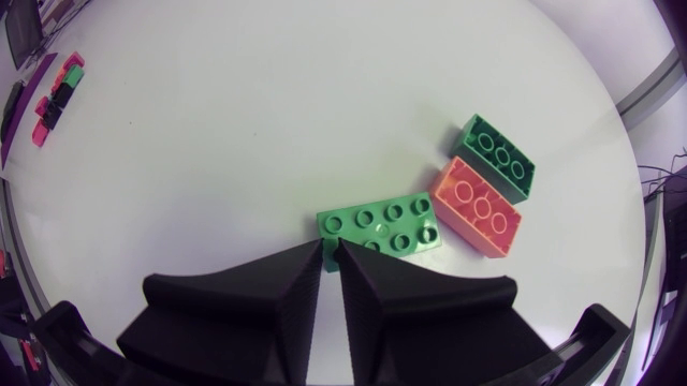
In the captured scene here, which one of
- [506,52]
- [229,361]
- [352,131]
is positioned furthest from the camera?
[506,52]

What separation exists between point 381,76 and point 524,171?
0.431 ft

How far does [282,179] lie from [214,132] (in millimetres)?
64

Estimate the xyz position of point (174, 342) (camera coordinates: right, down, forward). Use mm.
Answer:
(-35, 35, 36)

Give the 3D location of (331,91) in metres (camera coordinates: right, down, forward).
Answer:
(-0.002, -0.065, 0.170)

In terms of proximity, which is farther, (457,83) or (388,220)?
(457,83)

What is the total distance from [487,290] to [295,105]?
0.512 ft

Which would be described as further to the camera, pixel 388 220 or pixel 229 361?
pixel 388 220

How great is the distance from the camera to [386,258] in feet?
0.299

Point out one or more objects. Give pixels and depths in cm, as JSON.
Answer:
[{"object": "light green brick", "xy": [378, 227], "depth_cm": 14.7}]

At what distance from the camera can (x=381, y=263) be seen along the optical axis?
87mm

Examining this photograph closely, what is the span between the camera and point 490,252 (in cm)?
12.5

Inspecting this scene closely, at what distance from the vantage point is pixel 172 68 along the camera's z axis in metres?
0.176

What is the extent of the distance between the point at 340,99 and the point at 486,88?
0.140 metres

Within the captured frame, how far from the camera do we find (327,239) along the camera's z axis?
14.9 cm

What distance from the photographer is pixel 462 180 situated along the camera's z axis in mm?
132

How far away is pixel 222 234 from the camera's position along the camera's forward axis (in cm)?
13.5

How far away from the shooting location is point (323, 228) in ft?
0.493
